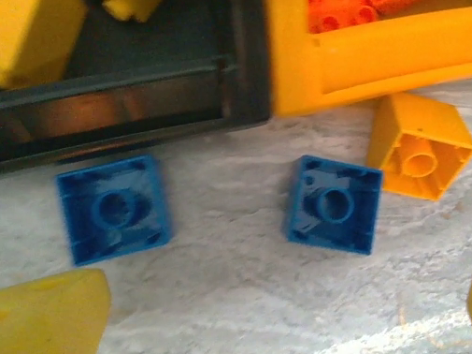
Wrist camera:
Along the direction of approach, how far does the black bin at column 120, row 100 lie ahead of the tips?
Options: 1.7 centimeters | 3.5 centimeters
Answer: 3.5 centimeters
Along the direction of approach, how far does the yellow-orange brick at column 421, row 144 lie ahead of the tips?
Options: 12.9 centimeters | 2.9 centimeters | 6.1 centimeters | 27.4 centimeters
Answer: 6.1 centimeters
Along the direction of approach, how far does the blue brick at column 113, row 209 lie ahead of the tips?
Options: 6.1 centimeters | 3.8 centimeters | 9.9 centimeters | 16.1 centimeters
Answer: 3.8 centimeters
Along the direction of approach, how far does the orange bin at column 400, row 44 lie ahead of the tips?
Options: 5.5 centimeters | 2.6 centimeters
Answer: 5.5 centimeters
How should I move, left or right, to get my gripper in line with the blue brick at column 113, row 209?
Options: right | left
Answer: left
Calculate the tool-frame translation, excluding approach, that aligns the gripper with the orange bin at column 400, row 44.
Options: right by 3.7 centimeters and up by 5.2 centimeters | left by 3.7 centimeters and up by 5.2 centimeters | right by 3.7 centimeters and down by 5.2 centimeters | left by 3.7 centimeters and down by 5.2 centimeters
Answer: right by 3.7 centimeters and up by 5.2 centimeters
